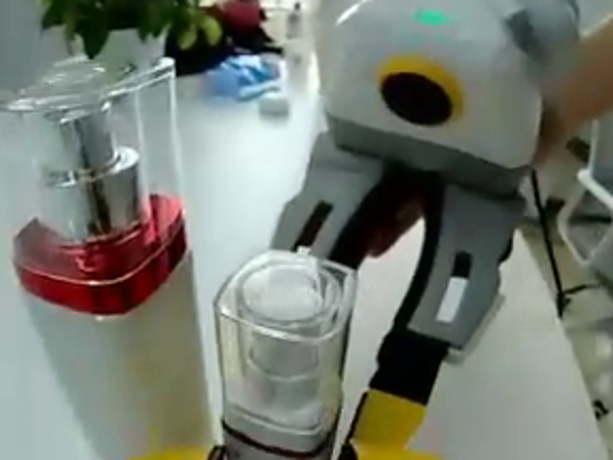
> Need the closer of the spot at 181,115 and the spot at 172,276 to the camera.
Should be the spot at 172,276.
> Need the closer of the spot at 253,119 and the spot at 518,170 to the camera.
Should be the spot at 518,170.
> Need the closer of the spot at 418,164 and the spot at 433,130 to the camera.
Should be the spot at 433,130.
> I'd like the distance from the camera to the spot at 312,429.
It's roughly 4.0 inches from the lens.
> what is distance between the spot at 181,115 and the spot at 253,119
About 4.4 inches apart.
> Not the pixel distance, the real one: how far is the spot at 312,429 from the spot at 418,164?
~4.0 inches
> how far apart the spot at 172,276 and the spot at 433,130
Looks like 3.5 inches.
